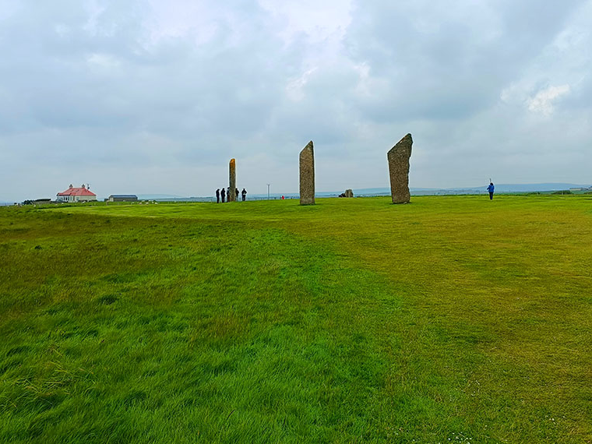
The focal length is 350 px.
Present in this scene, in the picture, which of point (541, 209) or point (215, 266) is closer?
point (215, 266)

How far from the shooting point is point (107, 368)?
11.4 feet

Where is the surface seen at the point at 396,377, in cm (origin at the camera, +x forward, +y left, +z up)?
(332, -97, -149)

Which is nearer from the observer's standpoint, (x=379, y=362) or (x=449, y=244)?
(x=379, y=362)

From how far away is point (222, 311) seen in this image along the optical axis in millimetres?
5170

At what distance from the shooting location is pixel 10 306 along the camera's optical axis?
5247 mm

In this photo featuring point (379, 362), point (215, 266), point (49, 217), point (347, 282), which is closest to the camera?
point (379, 362)

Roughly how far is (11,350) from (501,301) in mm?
6283

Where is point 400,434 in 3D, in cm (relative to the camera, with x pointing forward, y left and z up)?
(258, -78, -158)

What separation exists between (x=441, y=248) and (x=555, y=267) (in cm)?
278

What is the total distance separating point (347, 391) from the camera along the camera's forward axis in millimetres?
3137

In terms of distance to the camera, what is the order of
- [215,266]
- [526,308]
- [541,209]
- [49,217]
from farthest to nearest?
1. [49,217]
2. [541,209]
3. [215,266]
4. [526,308]

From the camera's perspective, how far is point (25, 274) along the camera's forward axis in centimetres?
716

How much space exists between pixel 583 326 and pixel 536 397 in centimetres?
202

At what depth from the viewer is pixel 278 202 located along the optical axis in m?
30.5

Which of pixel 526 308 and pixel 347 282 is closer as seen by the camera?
pixel 526 308

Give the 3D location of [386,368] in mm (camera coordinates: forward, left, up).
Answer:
(3488, -918, -1477)

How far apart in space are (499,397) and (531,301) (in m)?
2.91

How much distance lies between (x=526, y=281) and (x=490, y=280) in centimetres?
61

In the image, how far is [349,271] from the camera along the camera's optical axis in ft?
24.8

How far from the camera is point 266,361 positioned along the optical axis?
12.0 feet

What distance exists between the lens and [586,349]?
364 centimetres

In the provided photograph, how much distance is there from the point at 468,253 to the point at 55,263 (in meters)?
9.68
